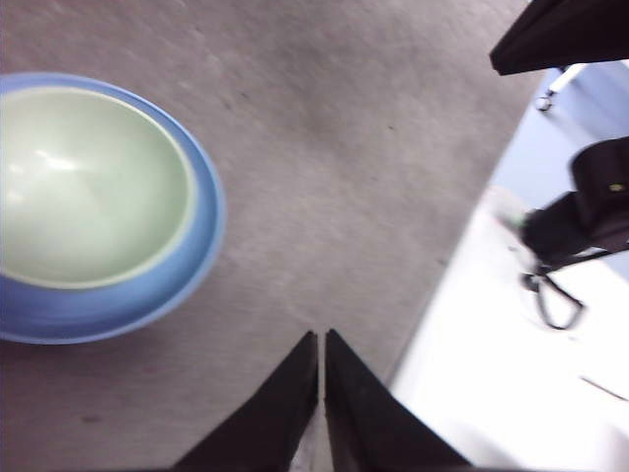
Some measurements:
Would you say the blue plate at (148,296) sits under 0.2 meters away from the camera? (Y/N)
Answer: N
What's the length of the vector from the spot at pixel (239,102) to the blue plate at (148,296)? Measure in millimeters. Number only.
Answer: 219
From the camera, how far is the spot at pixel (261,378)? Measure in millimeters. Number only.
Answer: 320
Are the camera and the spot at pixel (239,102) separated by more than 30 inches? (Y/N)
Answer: N
